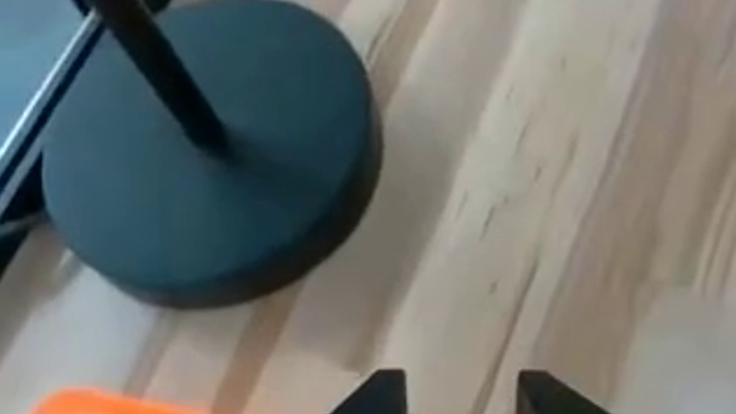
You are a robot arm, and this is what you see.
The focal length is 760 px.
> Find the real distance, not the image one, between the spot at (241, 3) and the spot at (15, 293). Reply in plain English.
The distance separating the spot at (241, 3) and the spot at (15, 293) is roughly 0.17m.
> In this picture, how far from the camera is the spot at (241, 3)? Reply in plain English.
The spot at (241, 3) is at a depth of 0.37m.
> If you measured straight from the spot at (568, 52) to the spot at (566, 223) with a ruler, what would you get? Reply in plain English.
Measured in 3D, the distance from the spot at (568, 52) to the spot at (566, 223) is 0.09m.
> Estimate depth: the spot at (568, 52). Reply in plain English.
The spot at (568, 52) appears at a camera distance of 0.35m.
